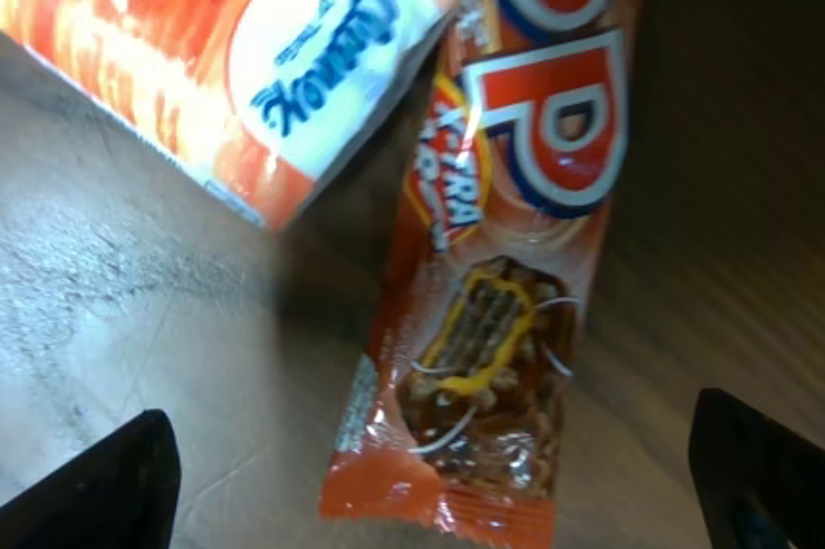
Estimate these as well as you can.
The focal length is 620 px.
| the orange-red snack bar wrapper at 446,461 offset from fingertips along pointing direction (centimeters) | 2 |
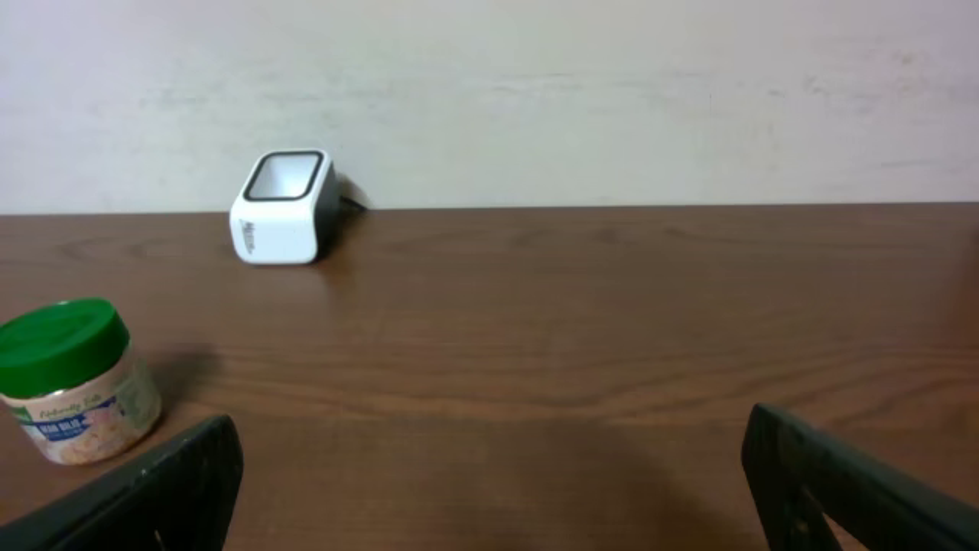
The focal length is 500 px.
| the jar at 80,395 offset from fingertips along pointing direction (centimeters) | 15 |
